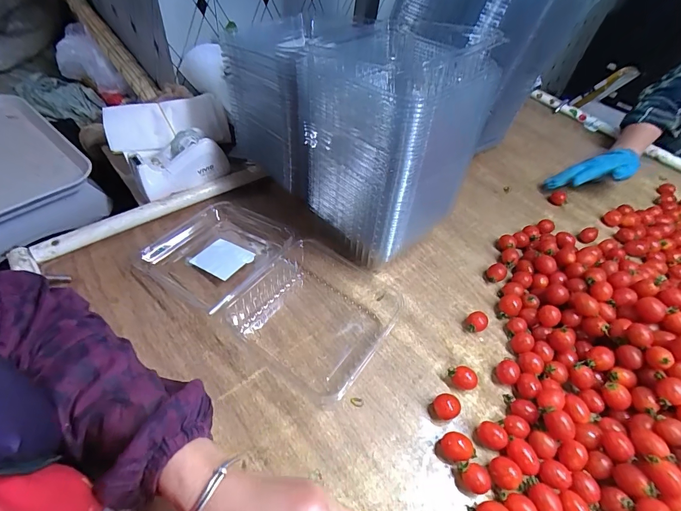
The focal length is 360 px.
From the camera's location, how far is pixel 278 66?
0.450 m

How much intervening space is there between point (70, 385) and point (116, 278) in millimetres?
248

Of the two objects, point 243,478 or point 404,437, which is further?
point 404,437

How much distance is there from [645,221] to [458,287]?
1.408 ft

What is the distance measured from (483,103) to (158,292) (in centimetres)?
47.1

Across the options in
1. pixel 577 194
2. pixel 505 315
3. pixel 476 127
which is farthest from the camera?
pixel 577 194

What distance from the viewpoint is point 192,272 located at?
0.508m

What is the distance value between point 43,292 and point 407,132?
13.78 inches

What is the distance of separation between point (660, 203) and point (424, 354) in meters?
0.648

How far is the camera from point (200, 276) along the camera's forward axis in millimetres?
504

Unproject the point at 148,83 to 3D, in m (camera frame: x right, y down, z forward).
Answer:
(-0.420, -0.375, 0.796)

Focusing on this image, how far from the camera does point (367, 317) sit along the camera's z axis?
1.622 feet

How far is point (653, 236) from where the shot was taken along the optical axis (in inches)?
25.66

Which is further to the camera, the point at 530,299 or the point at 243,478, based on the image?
the point at 530,299

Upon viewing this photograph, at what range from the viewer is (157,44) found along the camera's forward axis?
74.2 centimetres

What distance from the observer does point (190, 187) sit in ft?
1.947

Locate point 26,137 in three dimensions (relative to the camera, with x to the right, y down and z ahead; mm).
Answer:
(-545, -205, 634)

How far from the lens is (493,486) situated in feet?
1.242

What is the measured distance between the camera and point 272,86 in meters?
0.498

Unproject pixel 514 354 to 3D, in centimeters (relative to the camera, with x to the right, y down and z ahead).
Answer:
(23.1, 13.2, 48.6)

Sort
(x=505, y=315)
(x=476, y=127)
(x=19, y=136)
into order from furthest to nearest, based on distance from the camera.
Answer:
1. (x=19, y=136)
2. (x=505, y=315)
3. (x=476, y=127)

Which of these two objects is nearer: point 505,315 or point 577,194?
point 505,315

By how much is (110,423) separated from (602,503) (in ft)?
1.529
